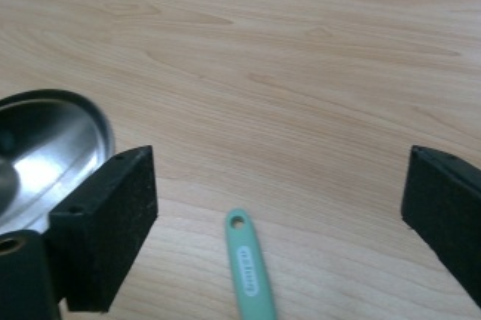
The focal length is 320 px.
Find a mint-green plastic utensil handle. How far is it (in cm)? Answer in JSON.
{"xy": [249, 268], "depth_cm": 16.2}
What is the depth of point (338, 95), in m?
0.222
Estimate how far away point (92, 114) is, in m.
0.232
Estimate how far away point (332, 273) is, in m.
0.164
